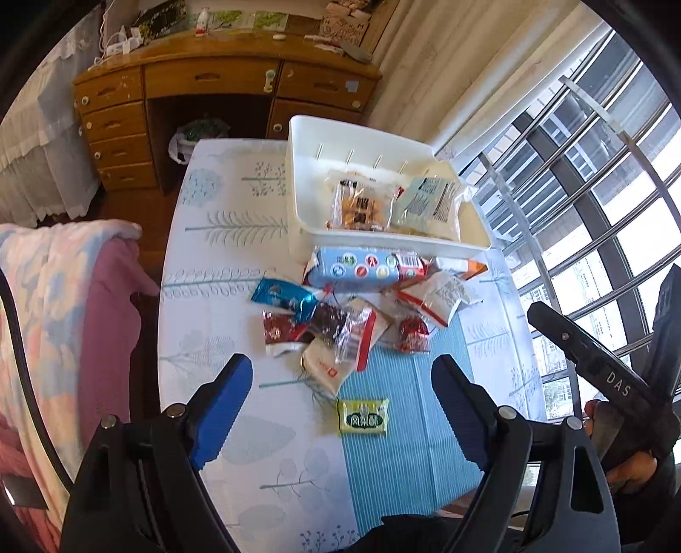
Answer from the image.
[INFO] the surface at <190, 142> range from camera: 90.4 centimeters.
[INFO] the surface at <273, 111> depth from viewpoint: 75.5 centimeters.
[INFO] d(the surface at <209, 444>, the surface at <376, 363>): 27.2 centimeters.
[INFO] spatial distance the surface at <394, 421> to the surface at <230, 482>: 21.0 centimeters.
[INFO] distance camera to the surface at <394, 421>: 29.4 centimeters.
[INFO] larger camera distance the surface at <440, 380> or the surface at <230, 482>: The surface at <230, 482>.
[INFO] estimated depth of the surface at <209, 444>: 6.7 centimeters.
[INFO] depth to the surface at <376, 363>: 32.0 centimeters.
